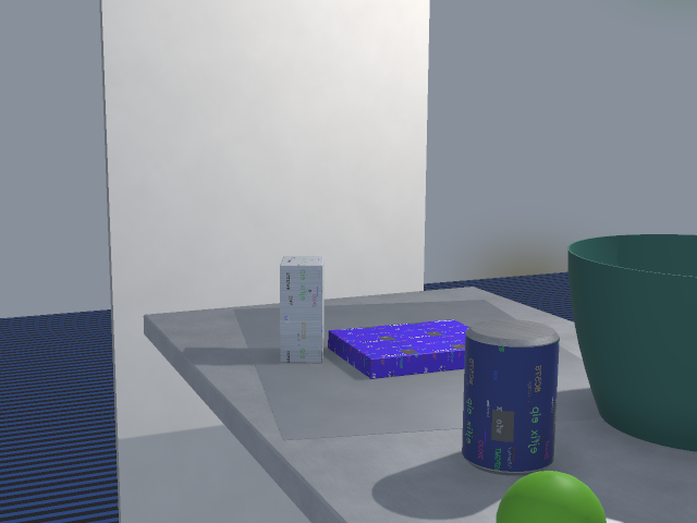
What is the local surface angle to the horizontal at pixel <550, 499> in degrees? 37°
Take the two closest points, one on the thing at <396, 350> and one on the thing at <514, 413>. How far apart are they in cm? 20.4 centimetres
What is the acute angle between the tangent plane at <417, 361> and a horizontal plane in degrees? 90°
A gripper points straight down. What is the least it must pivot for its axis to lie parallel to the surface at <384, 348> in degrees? 90°
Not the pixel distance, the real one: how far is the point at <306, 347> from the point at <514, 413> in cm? 36.0 centimetres
